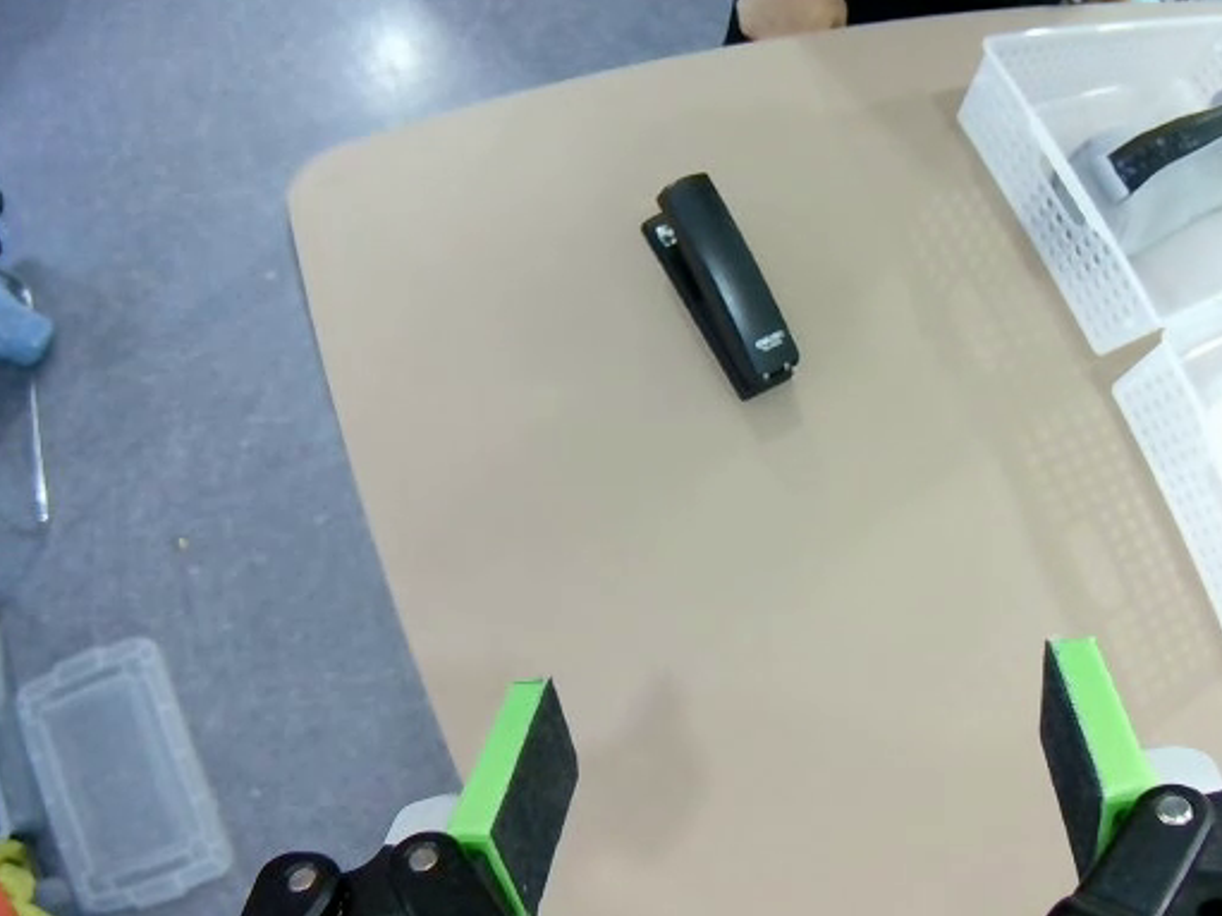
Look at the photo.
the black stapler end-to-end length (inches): 5
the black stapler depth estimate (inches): 17
